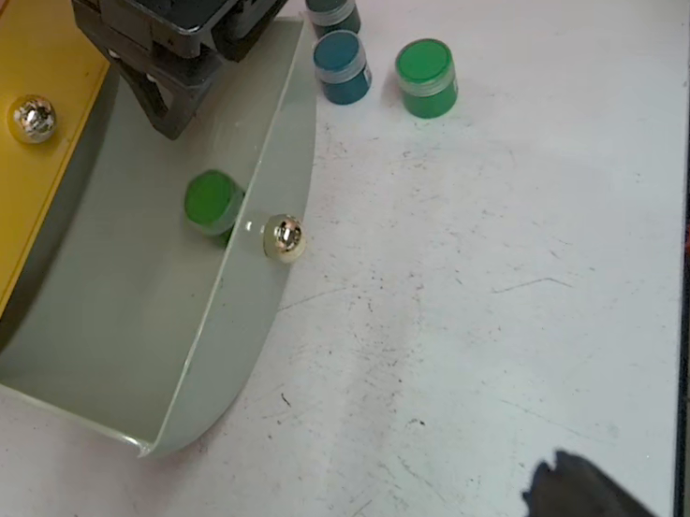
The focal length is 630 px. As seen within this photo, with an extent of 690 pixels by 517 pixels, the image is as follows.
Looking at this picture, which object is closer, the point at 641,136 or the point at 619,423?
the point at 619,423

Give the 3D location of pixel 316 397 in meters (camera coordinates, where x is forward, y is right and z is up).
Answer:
(0.339, -0.017, -0.063)

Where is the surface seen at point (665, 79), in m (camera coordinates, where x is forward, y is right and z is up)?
(0.366, 0.171, 0.094)

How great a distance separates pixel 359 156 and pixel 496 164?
0.258 ft

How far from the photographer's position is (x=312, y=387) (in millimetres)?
342

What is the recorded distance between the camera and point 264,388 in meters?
0.347

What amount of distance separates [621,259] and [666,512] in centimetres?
10.1

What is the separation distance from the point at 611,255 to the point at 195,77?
0.715 feet

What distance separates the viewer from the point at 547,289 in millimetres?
335

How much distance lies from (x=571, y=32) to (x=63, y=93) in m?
0.301

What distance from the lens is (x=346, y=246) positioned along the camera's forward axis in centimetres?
36.9

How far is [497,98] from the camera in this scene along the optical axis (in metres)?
0.385

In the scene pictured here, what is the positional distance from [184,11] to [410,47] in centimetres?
19.7

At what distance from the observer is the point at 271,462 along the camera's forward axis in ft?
1.087

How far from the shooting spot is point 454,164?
0.375 meters

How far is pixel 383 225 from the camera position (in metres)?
0.370

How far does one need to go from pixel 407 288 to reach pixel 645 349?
106 millimetres

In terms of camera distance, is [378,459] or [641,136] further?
[641,136]

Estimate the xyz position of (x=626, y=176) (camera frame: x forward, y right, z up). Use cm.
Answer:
(34.9, 14.0, 4.3)

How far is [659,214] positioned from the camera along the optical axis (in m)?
0.338

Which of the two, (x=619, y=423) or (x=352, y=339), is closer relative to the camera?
(x=619, y=423)
